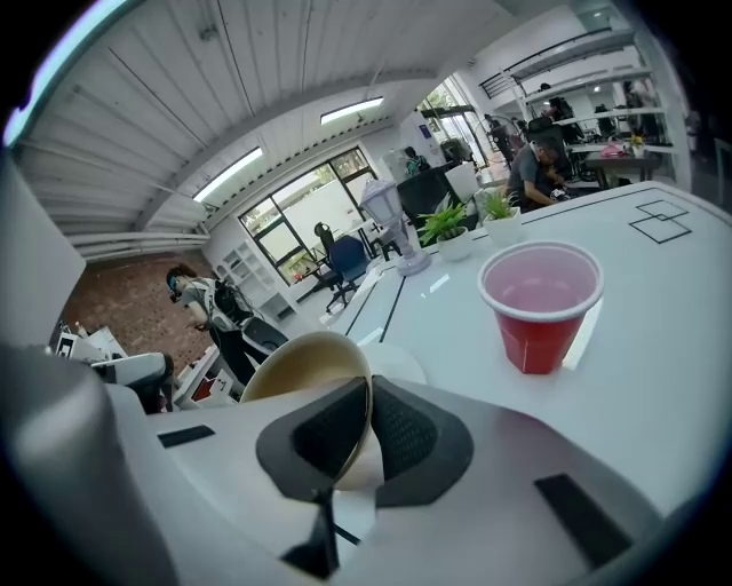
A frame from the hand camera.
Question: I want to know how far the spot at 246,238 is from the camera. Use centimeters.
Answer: 335.7 centimeters

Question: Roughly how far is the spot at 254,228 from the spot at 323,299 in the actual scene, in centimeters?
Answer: 247.6 centimeters

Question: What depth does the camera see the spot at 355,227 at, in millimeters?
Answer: 3967 millimeters

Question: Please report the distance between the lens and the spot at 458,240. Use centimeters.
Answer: 25.0 centimeters

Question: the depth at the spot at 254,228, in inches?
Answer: 140.9 inches

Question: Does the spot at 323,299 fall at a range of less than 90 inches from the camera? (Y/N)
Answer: N

